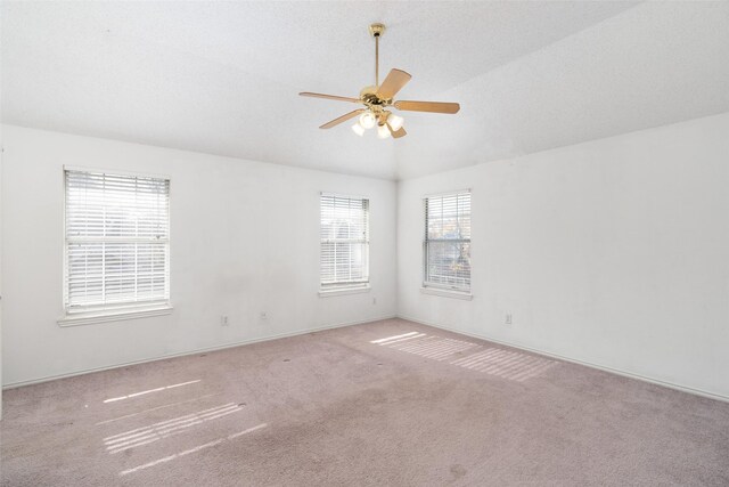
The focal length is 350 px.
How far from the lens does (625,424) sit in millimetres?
2605

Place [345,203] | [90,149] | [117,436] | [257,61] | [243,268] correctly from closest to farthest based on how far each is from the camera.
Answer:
[117,436] → [257,61] → [90,149] → [243,268] → [345,203]

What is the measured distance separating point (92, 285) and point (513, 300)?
4828 mm

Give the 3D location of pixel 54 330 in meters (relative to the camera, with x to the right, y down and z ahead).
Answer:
(-3.05, 0.85, 3.48)

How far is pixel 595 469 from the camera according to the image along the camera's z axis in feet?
6.95

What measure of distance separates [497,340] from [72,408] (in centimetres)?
450

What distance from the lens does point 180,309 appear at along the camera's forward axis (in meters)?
4.17

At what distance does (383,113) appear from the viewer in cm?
240

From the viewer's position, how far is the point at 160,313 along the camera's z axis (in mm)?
4031

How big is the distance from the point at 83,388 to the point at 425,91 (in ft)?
14.0

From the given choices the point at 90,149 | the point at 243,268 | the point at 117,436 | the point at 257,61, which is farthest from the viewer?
the point at 243,268

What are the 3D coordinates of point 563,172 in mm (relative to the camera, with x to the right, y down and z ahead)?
(2262, -804, 4031)

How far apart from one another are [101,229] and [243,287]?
1.65 meters

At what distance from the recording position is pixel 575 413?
9.12ft

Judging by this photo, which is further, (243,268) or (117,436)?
(243,268)

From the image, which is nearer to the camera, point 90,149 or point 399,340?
point 90,149

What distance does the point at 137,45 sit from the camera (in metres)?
2.71

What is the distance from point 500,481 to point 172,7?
352cm

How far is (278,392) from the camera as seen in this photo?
3168 millimetres

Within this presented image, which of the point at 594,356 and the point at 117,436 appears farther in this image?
the point at 594,356

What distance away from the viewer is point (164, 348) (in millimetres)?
4066

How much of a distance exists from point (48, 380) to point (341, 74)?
4012mm

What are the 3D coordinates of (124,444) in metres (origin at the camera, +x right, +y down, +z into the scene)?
(-1.61, 1.34, 2.38)
